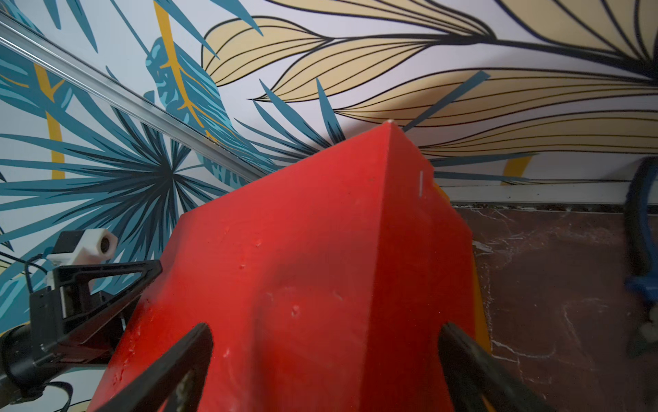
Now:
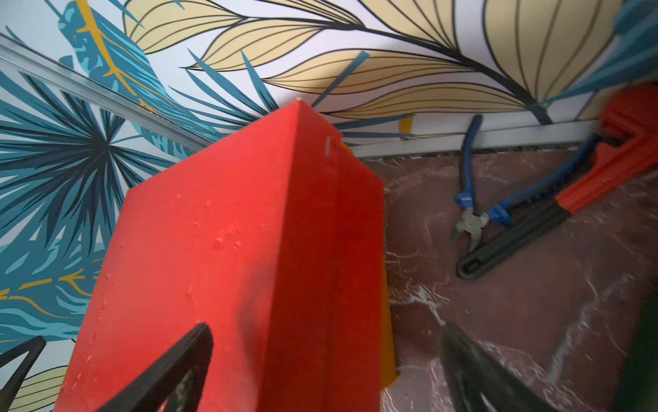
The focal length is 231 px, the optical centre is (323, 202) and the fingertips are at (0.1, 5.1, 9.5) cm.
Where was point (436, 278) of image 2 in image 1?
[598, 409]
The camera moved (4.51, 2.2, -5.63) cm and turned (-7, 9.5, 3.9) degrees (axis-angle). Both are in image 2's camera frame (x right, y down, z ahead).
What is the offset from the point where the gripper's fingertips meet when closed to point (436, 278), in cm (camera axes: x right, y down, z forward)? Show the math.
In image 1: (598, 409)
Lens distortion: small
Corrected for the turn = (598, 409) rotated by (7, -9.5, -3.9) degrees = (513, 324)
Disparity in x = 513 - 436 = 77 px
Pixels from centre = 513 - 323 = 190 px
Depth = (focal length × move right - pixels from centre × move ahead) / disparity = (231 × 4.51 - 190 × (-5.63)) / 77 = (1041.81 - (-1069.7)) / 77 = 2111.51 / 77 = 27.4 cm
Right of the camera ≈ 13.5 cm
Down from the camera ≈ 8.4 cm
Offset = (right, down, depth) - fingertips = (13.5, 8.4, 27.4) - (0.1, 5.1, 9.5) = (13.4, 3.3, 17.9) cm
Between the fingers? no
